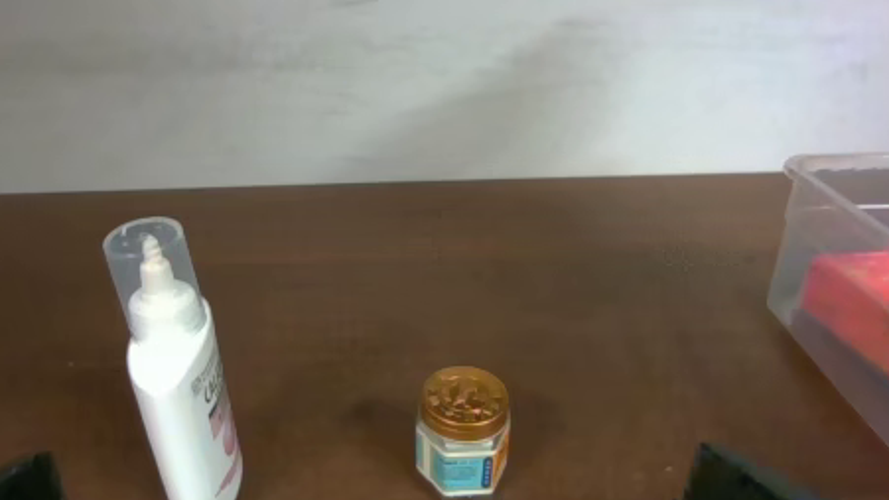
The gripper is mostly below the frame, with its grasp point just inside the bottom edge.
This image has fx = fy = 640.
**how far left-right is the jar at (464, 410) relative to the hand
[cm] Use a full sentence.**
The left/right gap between the gripper fingers and the jar at (464, 410) measures 3.7 cm to the right.

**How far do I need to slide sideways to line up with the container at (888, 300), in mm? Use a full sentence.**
Centering the tool tip on the container at (888, 300) calls for a sideways translation of 247 mm to the right.

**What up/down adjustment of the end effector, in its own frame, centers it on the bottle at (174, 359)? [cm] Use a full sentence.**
The gripper's vertical error to the bottle at (174, 359), expressed in its own frame, is 6.8 cm down.

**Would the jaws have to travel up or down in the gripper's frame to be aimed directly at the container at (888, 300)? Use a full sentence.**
In the gripper's frame, the vertical direction toward the container at (888, 300) is down.

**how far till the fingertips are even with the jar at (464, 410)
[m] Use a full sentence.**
Looking down the gripper's axis, the fingertips are behind the jar at (464, 410) by 0.153 m.

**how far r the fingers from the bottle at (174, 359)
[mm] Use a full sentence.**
From the end effector fingertips to the bottle at (174, 359) it is 164 mm.

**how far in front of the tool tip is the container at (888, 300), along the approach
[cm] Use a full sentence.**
The forward offset of the container at (888, 300) from the gripper's fingertips along the tool axis is 19.8 cm.

